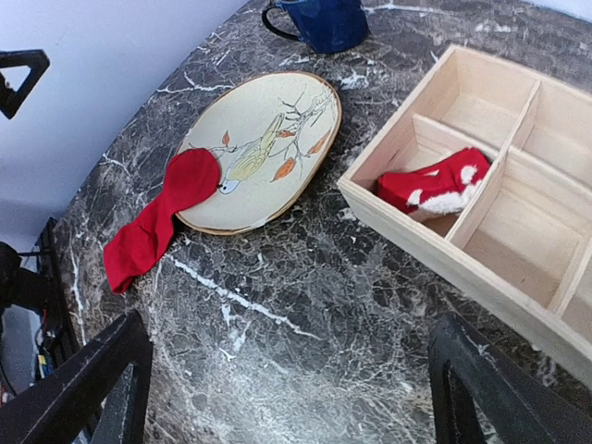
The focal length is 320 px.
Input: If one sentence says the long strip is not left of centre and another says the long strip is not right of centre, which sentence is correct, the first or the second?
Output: the second
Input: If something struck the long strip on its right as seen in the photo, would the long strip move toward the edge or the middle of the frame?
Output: the edge
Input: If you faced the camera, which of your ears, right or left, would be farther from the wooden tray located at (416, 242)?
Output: right
